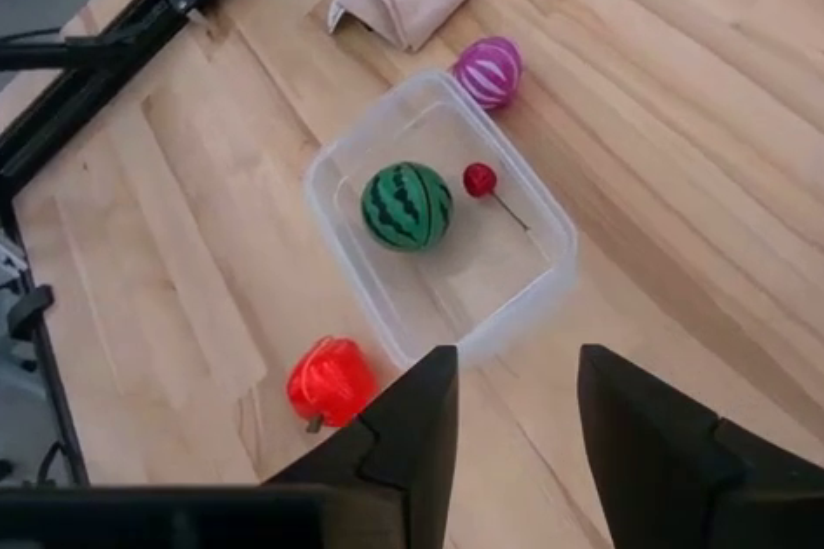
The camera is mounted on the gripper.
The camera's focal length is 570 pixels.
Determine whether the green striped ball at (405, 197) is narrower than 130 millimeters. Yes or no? Yes
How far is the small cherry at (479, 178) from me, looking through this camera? About 399 millimeters
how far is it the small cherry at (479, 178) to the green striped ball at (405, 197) About 63 millimeters
